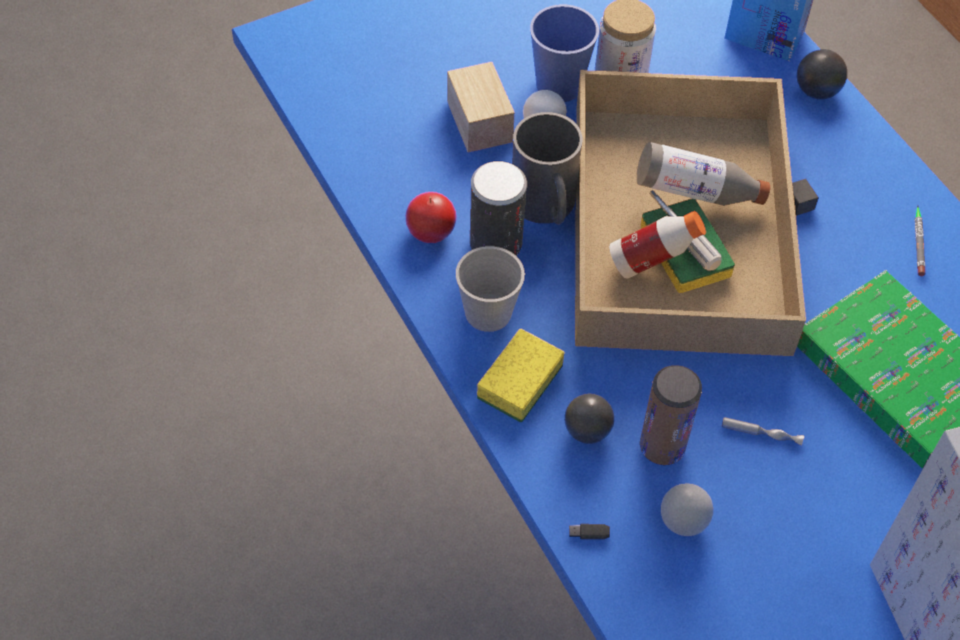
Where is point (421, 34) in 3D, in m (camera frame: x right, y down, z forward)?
(-0.081, -0.397, 2.032)

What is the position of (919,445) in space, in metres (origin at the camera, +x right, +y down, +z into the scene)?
(0.493, 0.141, 1.639)

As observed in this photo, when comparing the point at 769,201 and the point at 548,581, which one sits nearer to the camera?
the point at 769,201

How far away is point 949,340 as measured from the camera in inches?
67.54

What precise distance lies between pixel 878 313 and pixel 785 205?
17.7cm

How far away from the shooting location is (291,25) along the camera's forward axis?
2.036 metres

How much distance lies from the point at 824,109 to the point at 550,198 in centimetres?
43.0

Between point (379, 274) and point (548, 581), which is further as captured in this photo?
point (548, 581)

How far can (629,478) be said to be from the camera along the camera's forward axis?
1643 millimetres

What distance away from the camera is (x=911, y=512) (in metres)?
1.457

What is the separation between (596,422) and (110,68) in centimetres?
188.7

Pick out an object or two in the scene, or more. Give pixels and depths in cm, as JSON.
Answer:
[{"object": "cup", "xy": [563, 37], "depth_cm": 195.6}, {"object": "book", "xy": [891, 362], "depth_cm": 169.6}]

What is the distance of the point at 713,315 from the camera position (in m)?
1.680

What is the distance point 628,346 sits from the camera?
1.738 meters

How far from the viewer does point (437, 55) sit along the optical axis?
2.009 meters

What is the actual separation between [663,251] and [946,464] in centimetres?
49.0

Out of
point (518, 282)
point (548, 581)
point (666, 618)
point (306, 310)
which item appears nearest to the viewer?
point (666, 618)

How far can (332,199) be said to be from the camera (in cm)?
188.0
